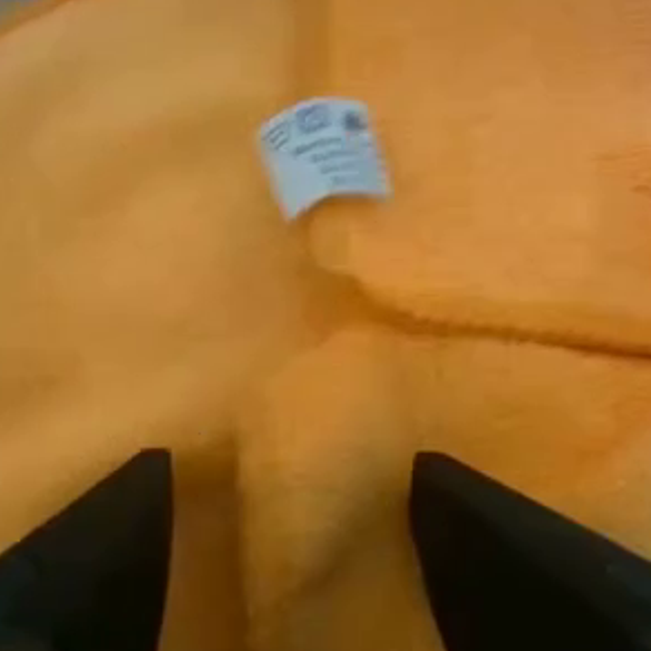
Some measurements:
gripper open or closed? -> Open, fingers apart.
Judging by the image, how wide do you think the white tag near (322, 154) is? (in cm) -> 2.1 centimeters
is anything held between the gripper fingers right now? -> Nothing looks gripped, though the fingers are right over the cloth and may be touching it.
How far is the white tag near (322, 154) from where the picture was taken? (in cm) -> 13.2 centimeters
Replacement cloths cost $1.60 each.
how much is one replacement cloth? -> One replacement cloth is $1.60.
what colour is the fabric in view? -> The fabric is orange.
